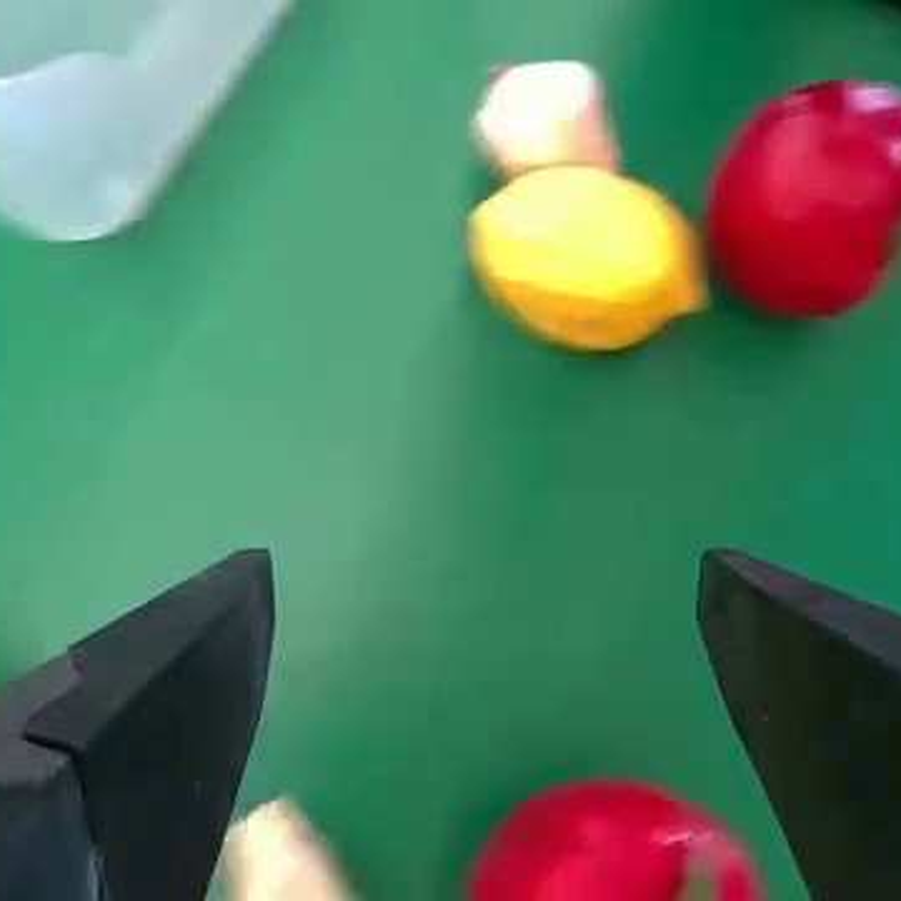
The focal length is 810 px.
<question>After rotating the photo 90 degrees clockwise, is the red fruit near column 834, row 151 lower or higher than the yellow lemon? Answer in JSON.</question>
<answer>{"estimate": "lower"}</answer>
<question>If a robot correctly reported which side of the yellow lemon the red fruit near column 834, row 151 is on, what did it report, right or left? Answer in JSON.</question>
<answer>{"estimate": "right"}</answer>
